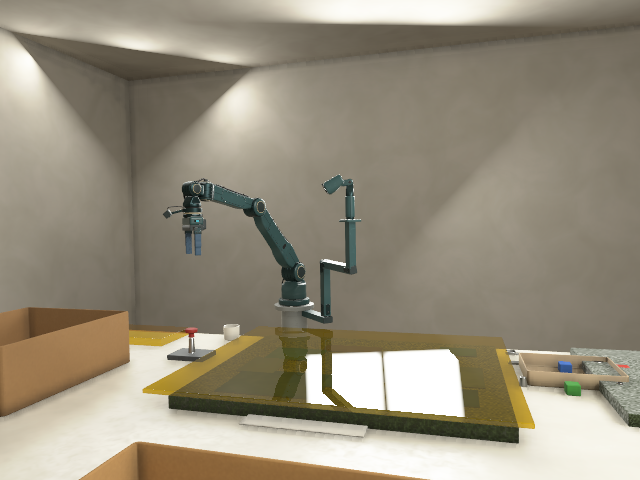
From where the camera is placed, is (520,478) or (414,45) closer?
(520,478)

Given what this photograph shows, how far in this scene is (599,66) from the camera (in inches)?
135.55

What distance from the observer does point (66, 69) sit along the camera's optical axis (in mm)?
3771

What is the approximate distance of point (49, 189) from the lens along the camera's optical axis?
11.834ft

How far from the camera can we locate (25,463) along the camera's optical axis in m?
0.989

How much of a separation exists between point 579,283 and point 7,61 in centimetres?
426.4

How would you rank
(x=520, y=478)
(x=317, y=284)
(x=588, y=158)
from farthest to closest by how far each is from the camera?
(x=317, y=284) → (x=588, y=158) → (x=520, y=478)

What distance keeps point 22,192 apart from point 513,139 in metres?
3.529

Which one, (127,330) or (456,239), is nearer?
(127,330)

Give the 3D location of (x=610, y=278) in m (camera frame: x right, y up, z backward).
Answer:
(2.071, -0.275, -3.479)

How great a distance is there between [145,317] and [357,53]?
299.4 cm

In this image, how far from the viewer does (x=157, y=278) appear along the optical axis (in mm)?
4486

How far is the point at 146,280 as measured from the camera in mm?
4518

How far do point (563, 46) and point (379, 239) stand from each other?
1.923 m

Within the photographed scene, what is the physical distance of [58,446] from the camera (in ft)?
3.487

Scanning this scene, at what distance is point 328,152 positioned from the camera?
400.0 cm

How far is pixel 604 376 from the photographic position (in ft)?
4.397

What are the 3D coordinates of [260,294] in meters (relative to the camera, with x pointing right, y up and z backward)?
(-0.514, -0.471, -4.215)

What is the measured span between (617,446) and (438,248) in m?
2.813

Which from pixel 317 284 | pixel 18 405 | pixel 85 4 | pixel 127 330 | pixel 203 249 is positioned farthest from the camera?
pixel 203 249

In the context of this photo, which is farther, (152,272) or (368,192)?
(152,272)

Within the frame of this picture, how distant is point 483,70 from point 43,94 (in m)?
3.249

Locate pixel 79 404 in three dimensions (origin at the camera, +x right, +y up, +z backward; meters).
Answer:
(-0.646, -0.442, -1.310)
